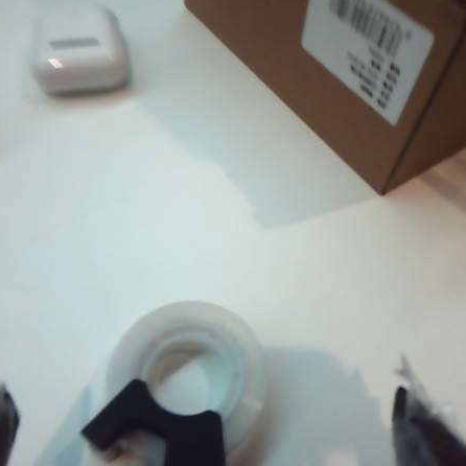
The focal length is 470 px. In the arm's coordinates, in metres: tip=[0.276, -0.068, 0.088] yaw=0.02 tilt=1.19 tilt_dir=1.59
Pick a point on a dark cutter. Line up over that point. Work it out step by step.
Dark cutter: at (161, 429)
Going straight down, the gripper lands at: (210, 452)
Error right in the picture ≈ -0.014 m
Error up in the picture ≈ 0.005 m
Picture right, in the arm's axes = (cos(yaw), sin(yaw)) = (cos(0.02), sin(0.02)) = (1.000, 0.020)
Picture up, in the arm's axes = (-sin(yaw), cos(yaw)) = (-0.020, 1.000)
Move = error right × picture right + error up × picture up = -0.014 × (1.000, 0.020) + 0.005 × (-0.020, 1.000) = (-0.014, 0.005) m
New position = tip + move = (0.276, -0.068) + (-0.014, 0.005) = (0.262, -0.063) m
Length of the move = √((-0.014)² + 0.005²) = 0.015 m
Lined up before the move (within 0.02 m)? 0.015 < 0.02, so yes
